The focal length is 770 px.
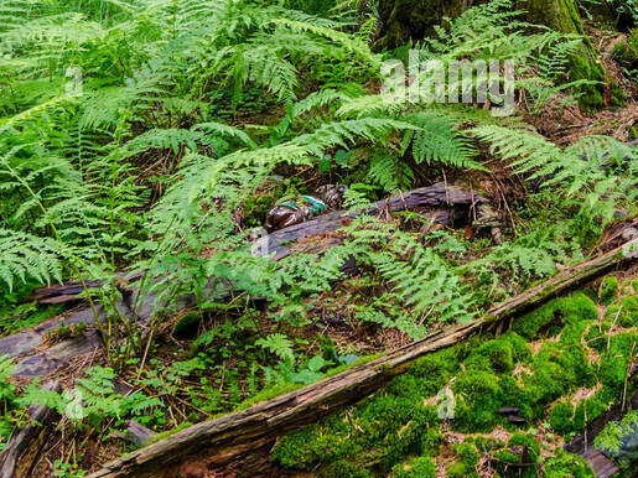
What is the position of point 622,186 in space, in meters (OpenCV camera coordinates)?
(1.23, -0.21, 2.97)

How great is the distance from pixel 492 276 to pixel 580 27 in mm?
2164

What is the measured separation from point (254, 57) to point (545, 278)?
193 cm

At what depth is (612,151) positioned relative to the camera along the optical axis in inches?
122

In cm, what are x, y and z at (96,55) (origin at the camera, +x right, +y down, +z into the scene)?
(-112, -96, 413)

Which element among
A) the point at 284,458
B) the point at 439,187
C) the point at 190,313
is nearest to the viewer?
the point at 284,458

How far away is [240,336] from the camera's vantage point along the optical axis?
2969 millimetres

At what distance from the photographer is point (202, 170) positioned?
313 centimetres

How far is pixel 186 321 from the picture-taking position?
9.83ft

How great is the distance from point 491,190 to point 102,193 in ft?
5.72

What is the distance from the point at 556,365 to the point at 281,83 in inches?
81.5

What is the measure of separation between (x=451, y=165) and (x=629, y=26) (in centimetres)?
199

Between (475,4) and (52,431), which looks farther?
(475,4)

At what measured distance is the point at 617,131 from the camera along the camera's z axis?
145 inches

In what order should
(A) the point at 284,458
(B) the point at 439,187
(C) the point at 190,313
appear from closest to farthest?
(A) the point at 284,458 < (C) the point at 190,313 < (B) the point at 439,187

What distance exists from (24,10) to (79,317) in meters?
2.50

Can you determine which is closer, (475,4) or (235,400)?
(235,400)

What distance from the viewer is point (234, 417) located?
2.41 metres

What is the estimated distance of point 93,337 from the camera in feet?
10.0

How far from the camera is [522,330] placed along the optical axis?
2669 mm

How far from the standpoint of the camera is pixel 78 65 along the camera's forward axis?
412 centimetres

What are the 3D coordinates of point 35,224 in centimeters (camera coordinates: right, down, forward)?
(-105, -7, 317)

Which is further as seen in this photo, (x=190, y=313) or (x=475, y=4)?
(x=475, y=4)
